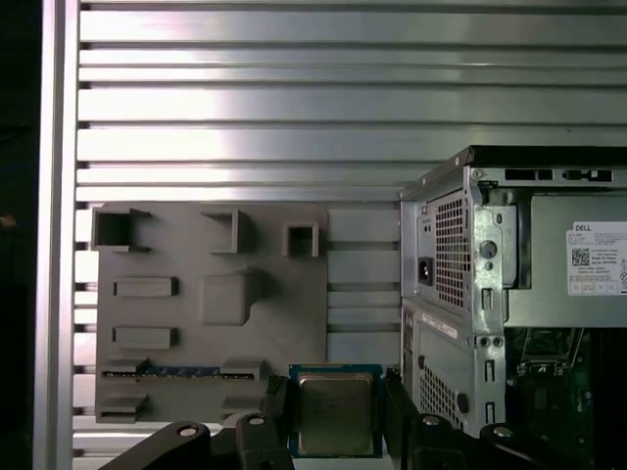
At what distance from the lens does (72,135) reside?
0.378 meters

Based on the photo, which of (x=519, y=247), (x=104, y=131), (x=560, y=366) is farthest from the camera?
(x=104, y=131)

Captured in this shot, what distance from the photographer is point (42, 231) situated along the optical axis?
37.3 centimetres

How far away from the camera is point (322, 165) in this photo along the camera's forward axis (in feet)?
1.248

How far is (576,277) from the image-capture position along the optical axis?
22.1 cm

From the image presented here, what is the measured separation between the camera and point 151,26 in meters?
0.383

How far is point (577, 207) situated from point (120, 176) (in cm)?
37.9

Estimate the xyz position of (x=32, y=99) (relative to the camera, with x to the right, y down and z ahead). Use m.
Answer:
(-0.896, -0.448, 1.221)

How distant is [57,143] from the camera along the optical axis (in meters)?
0.381

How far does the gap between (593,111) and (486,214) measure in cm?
28.4

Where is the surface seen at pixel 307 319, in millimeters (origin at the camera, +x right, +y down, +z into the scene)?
(-6, 76, 370)

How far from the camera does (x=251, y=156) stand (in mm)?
380

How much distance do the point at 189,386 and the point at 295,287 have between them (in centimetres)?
13.7

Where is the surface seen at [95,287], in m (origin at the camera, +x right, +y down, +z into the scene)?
(-0.213, 0.046, 0.375)

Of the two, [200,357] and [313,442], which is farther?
[200,357]

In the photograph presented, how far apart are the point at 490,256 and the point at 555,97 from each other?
278 millimetres

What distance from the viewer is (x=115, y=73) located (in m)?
0.382

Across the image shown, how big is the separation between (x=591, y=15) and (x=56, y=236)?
579 millimetres

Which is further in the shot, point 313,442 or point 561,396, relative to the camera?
point 561,396

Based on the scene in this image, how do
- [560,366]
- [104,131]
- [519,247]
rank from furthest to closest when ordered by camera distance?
[104,131] > [560,366] > [519,247]

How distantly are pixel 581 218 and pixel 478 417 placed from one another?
127mm

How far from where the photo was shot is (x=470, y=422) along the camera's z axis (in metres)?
0.210

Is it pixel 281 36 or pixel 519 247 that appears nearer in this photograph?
pixel 519 247
